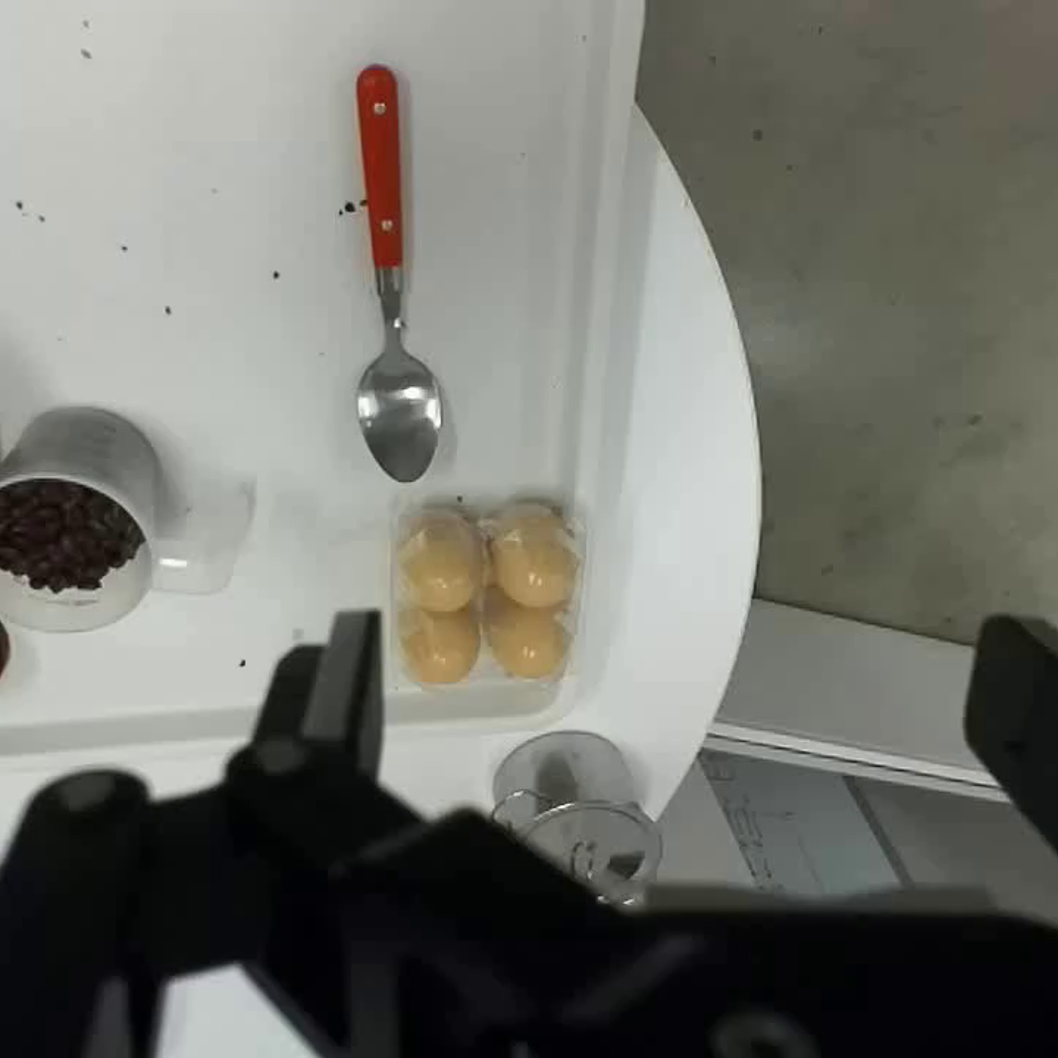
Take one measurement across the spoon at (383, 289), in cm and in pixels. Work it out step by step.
Actual size ≈ 18.9 cm
Opposite edges: (355, 88), (410, 482)
Size in the image = sqrt((410 - 355)^2 + (482 - 88)^2) = 398 px
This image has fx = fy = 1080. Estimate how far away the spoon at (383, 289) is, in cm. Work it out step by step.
Depth = focal length * actual size / size in the image = 1080 * 18.9 / 398 = 51.3 cm
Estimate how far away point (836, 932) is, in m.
0.093
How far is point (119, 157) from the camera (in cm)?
47.0
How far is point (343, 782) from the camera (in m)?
0.111
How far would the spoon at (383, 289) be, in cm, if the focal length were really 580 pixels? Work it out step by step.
Depth = focal length * actual size / size in the image = 580 * 18.9 / 398 = 27.5 cm
